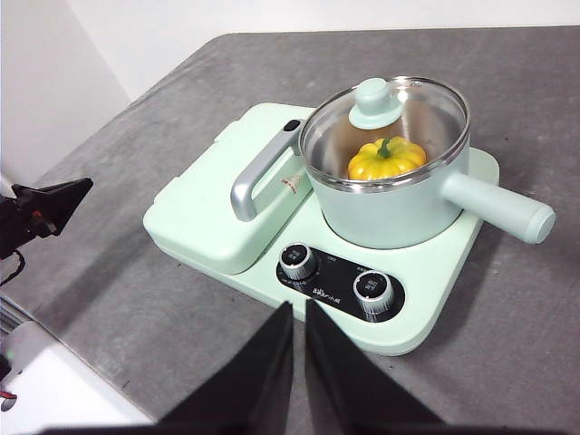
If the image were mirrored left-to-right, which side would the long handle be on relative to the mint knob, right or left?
left
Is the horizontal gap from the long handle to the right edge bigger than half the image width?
no
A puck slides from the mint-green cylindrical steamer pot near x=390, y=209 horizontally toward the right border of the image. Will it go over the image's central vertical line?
no
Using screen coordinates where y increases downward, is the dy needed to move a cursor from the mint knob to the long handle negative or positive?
positive
